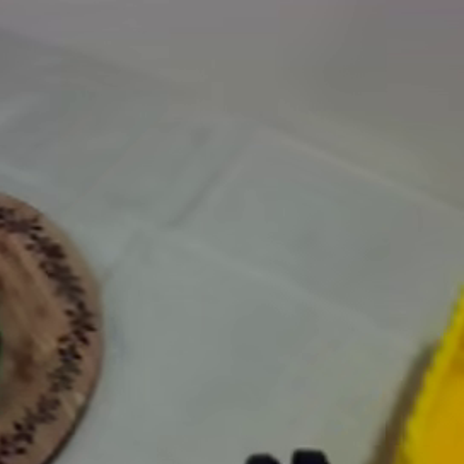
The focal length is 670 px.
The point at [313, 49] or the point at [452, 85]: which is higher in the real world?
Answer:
point at [452, 85]
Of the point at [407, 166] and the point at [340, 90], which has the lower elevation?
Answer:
point at [407, 166]
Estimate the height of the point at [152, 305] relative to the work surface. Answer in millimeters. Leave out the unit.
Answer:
0
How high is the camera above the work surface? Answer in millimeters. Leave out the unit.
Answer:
378
